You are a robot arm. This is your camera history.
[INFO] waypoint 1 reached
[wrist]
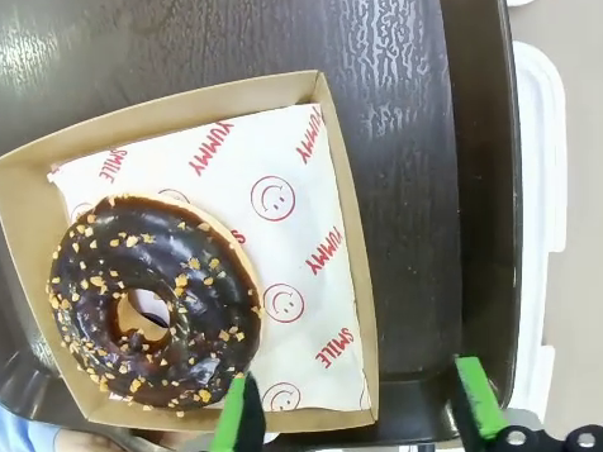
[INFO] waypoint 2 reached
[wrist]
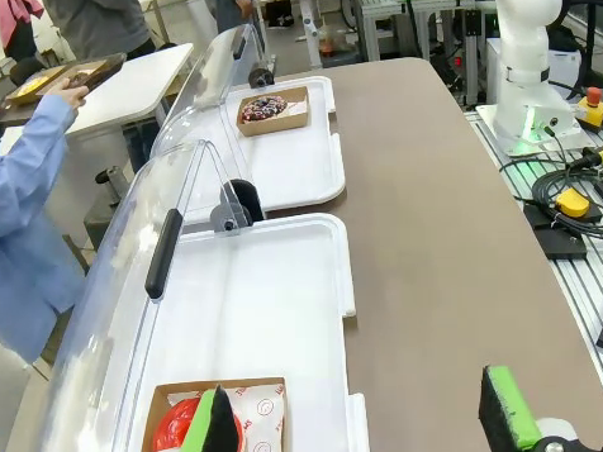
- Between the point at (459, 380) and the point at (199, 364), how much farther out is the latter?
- 6.9 cm.
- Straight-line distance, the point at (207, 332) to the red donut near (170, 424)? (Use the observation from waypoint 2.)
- 14.0 cm.
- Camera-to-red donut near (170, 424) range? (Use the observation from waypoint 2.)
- 40.9 cm.
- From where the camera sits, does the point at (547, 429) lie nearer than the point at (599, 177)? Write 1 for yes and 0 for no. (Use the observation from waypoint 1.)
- 0
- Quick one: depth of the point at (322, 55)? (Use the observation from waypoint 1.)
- 19.1 cm.
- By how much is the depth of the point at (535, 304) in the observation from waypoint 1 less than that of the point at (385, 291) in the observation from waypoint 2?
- 14.8 cm.
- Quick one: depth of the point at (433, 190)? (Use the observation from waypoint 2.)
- 66.0 cm.
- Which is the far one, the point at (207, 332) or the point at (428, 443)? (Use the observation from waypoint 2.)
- The point at (207, 332).
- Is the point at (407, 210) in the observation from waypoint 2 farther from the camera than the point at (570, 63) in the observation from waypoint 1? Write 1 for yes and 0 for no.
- 1
